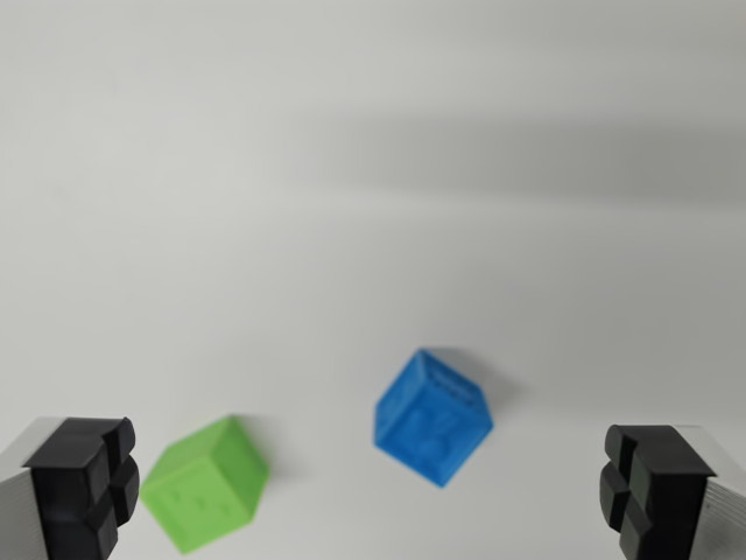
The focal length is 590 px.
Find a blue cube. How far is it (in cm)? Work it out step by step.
Pixel: (434, 420)
Opposite edges: (388, 389), (475, 448)
Size in the image = √((475 - 388)² + (448 - 389)²) = 105 px
Actual size ≈ 7.0 cm
Distance = focal length · actual size / size in the image = 590 · 7.0 / 105 = 39.3 cm
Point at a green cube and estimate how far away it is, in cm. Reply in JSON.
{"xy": [201, 490], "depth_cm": 36.9}
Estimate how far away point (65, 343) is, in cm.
40.3
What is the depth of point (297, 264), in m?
0.39
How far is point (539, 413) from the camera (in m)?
0.41
